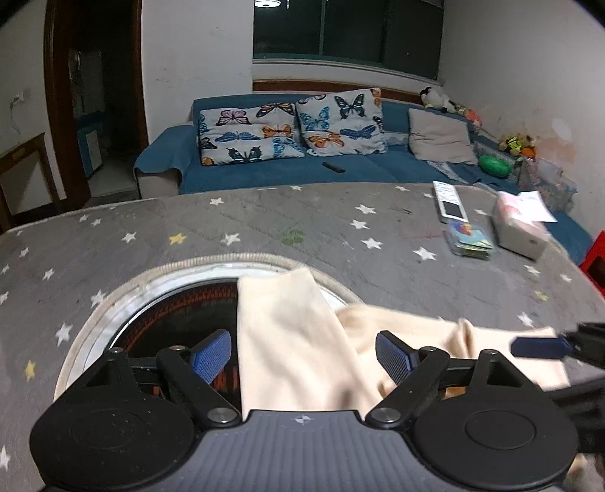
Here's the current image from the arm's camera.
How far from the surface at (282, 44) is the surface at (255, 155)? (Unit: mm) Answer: 1483
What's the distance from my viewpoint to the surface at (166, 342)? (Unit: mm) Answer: 223
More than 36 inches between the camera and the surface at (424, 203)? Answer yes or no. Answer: No
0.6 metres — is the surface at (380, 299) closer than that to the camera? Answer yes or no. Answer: Yes
